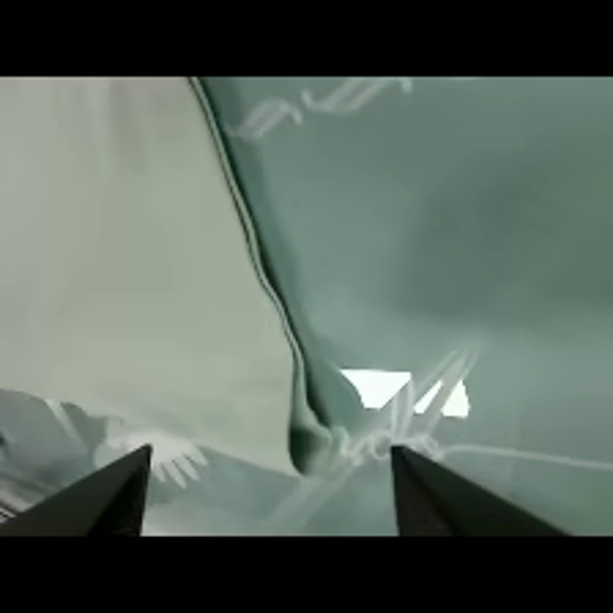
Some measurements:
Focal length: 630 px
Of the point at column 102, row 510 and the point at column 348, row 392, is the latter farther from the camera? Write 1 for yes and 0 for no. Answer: 1
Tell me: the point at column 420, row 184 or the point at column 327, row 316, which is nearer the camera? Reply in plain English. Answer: For the point at column 420, row 184 versus the point at column 327, row 316, closer to the camera is the point at column 420, row 184.
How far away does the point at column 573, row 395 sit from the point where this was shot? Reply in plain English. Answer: Along the camera's viewing axis, the point at column 573, row 395 is 0.177 meters out.
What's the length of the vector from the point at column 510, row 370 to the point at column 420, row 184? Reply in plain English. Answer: distance from the point at column 510, row 370 to the point at column 420, row 184 is roughly 0.061 meters
